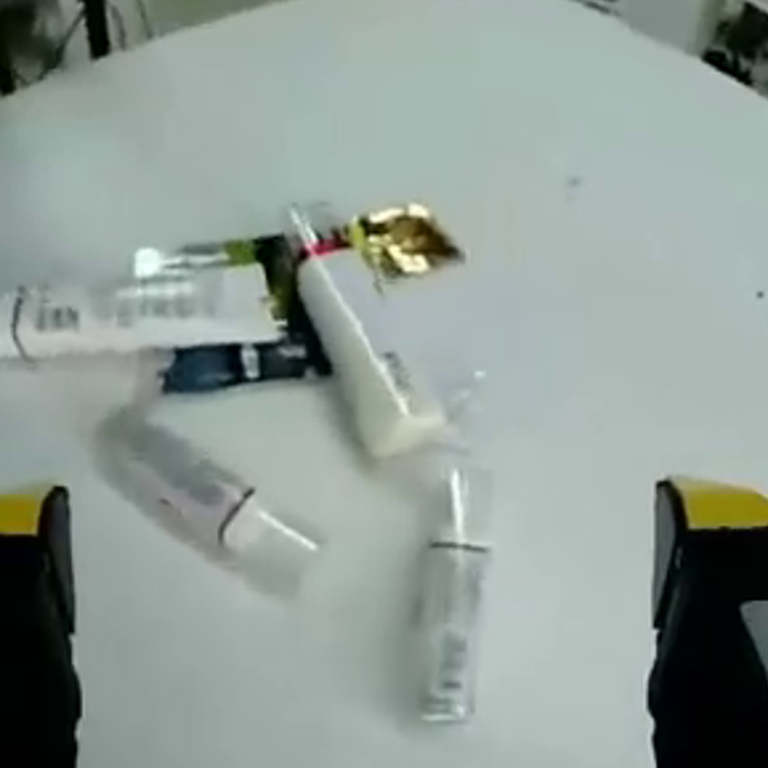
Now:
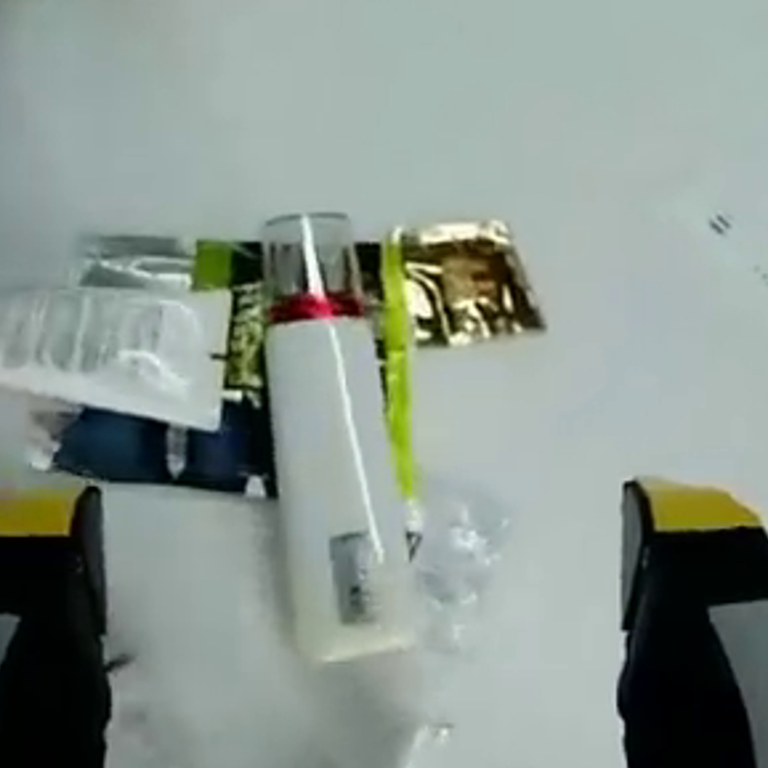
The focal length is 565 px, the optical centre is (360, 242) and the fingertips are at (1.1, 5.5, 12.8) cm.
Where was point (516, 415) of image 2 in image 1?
[463, 311]
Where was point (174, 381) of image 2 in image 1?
[240, 318]
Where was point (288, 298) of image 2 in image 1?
[308, 248]
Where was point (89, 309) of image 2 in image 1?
[172, 283]
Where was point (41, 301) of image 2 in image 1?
[135, 283]
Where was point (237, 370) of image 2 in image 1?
[279, 308]
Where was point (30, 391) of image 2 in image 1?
[129, 350]
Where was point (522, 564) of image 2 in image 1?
[499, 411]
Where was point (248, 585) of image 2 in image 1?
[324, 430]
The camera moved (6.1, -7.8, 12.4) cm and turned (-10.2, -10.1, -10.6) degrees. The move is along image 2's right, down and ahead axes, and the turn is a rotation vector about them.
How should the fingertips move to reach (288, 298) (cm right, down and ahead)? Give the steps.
In image 1: (308, 248)
Lens distortion: small
Corrected for the turn = (308, 248) rotated by (10.2, 10.1, 10.6) degrees = (417, 146)
Shift in y = 146 - 298 = -152 px
Pixels from centre = 146 - 242 = -96 px
Depth = (focal length * move down - pixels from centre * move ahead) / shift = (565 * (-7.8) - (-96) * 12.4) / (-152) = (-4407 - (-1190.4)) / (-152) = -3216.6 / (-152) = 21.2 cm
Right of the camera = (x - centre x) * depth / focal length = (288 - 360) * 21.2 / 565 = -2.7 cm
Down from the camera = (y - centre y) * depth / focal length = (298 - 242) * 21.2 / 565 = 2.1 cm
From the fingertips = (right, down, depth) - fingertips = (-2.7, 2.1, 21.2) - (1.1, 5.5, 12.8) = (-3.8, -3.4, 8.4) cm
Would closing now pinch that exact spot? no
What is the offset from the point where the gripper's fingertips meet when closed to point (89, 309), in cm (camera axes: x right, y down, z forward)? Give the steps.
In image 1: (172, 283)
Lens distortion: too large to triangulate
Depth ≈ 21.6 cm
Right of the camera ≈ -11.4 cm
Down from the camera ≈ 2.8 cm
From the fingertips = (right, down, depth) - fingertips = (-11.4, 2.8, 21.6) - (1.1, 5.5, 12.8) = (-12.5, -2.7, 8.8) cm
Would closing now pinch that exact spot? no
